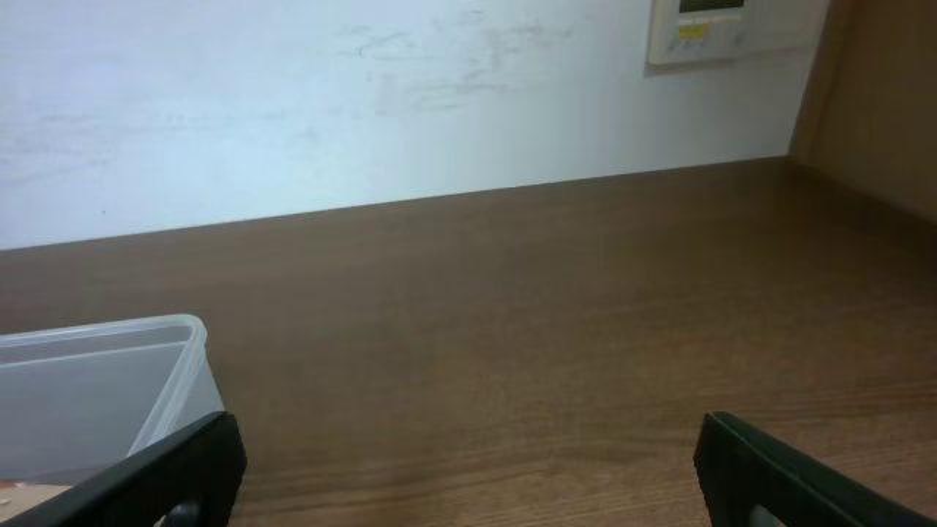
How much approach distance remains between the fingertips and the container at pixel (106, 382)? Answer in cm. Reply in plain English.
It's 14.3cm.

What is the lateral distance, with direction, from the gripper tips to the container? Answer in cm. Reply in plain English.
20.6cm left, more or less.

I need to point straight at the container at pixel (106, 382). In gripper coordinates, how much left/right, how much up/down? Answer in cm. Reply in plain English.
You'd move 20.6cm left and 10.3cm down.

